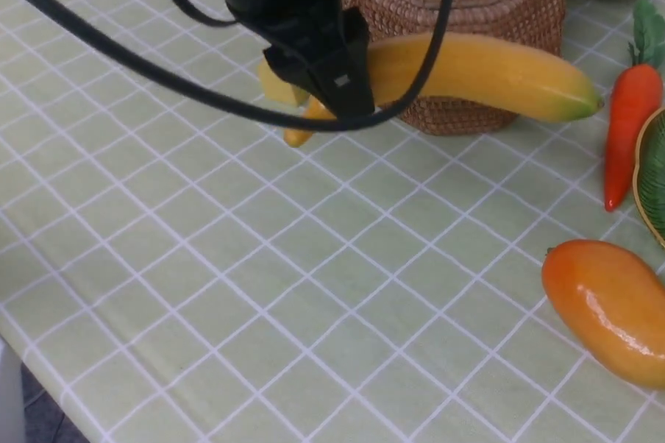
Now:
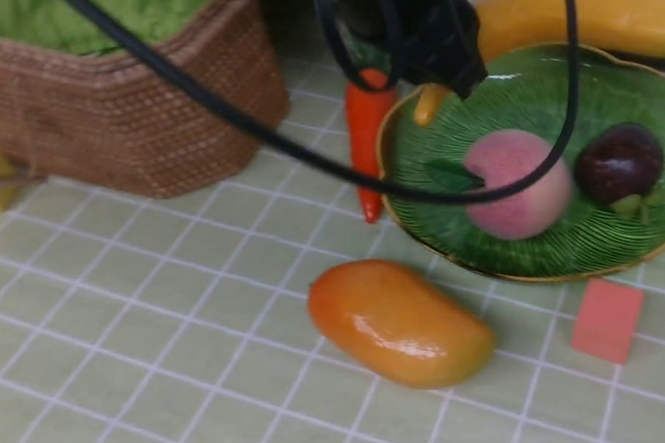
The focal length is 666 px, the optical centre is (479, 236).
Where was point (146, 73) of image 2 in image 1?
[459, 18]
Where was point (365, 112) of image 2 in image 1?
[630, 105]
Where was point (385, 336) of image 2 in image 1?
[611, 319]
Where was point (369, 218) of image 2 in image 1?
[608, 206]
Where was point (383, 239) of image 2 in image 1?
[617, 230]
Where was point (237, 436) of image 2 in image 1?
[449, 361]
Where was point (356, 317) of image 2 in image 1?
[588, 292]
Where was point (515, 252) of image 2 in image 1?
out of view
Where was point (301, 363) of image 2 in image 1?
[518, 317]
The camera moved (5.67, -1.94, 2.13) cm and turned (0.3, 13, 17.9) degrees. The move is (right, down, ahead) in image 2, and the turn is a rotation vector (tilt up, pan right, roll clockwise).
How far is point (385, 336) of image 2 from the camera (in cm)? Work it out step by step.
Same point in image 1: (611, 319)
Lens distortion: small
Corrected for the turn = (611, 319) rotated by (-0.3, -13, -17.9) degrees = (480, 300)
Parallax in x = 480 - 385 = 95 px
Pixels from centre = 480 - 479 = 1 px
Depth = (focal length * move right - pixels from centre * move ahead) / parallax = (666 * 5.67 - 1 * 2.13) / 95 = (3776.22 - 2.13) / 95 = 3774.09 / 95 = 39.7 cm
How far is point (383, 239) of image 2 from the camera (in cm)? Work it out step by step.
Same point in image 1: (617, 230)
Lens distortion: small
Corrected for the turn = (617, 230) rotated by (-0.3, -13, -17.9) degrees = (459, 215)
Parallax in x = 459 - 383 = 76 px
Pixels from centre = 459 - 479 = -20 px
Depth = (focal length * move right - pixels from centre * move ahead) / parallax = (666 * 5.67 - (-20) * 2.13) / 76 = (3776.22 - (-42.6)) / 76 = 3818.82 / 76 = 50.2 cm
